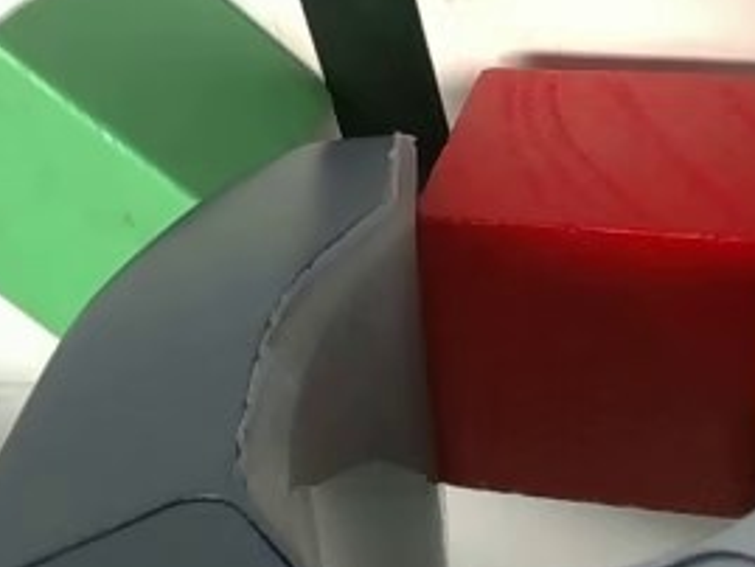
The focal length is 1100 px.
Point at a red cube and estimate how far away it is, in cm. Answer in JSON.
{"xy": [604, 209], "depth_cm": 11.6}
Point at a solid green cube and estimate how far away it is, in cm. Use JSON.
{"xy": [124, 94], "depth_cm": 14.3}
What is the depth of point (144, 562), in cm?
7.1
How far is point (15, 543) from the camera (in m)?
0.074
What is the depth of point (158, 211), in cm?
14.2
